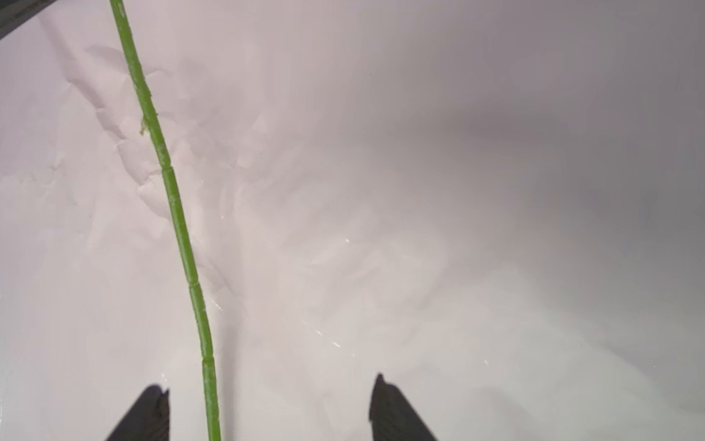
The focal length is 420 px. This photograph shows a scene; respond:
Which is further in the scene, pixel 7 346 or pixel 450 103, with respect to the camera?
pixel 7 346

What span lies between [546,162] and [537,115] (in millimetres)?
15

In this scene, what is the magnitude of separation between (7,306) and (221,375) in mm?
180

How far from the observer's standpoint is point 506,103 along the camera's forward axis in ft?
0.505

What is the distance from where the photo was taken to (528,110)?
152 millimetres

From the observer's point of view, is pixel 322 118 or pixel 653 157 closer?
pixel 653 157

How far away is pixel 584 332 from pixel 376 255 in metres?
0.069

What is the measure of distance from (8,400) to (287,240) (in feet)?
0.825

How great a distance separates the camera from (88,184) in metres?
0.220

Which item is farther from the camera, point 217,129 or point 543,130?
point 217,129

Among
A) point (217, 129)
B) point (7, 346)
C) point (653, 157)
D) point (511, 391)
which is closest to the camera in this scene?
point (653, 157)

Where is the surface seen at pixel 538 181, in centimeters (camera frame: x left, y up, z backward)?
(-6.0, 1.3, -15.5)

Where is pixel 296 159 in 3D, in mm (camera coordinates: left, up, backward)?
(25, 26, -179)

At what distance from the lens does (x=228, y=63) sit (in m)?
0.183

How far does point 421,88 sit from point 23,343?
292 millimetres

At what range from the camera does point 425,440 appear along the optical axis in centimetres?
8.3

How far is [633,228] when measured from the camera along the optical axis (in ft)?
0.490

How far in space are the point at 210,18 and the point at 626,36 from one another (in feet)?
0.525

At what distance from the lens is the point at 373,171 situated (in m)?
0.170

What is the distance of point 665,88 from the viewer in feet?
0.465

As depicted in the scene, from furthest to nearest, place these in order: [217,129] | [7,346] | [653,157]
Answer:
[7,346]
[217,129]
[653,157]

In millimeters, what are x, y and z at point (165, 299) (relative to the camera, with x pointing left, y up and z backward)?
(99, -39, -211)

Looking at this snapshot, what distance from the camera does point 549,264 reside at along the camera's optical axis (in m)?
0.157
